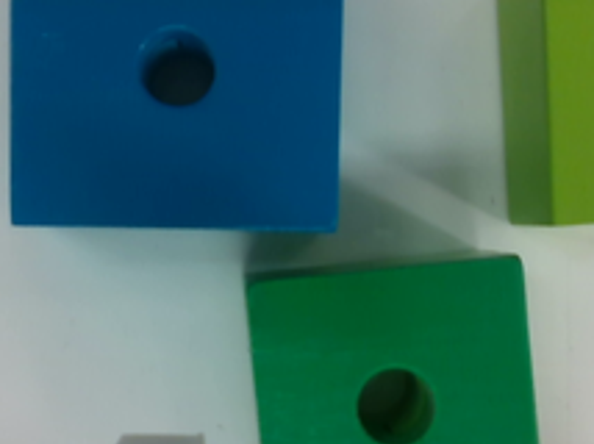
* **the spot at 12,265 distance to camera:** 206 mm.
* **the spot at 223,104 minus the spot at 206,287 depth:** -30 mm.
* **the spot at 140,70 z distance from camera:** 180 mm.
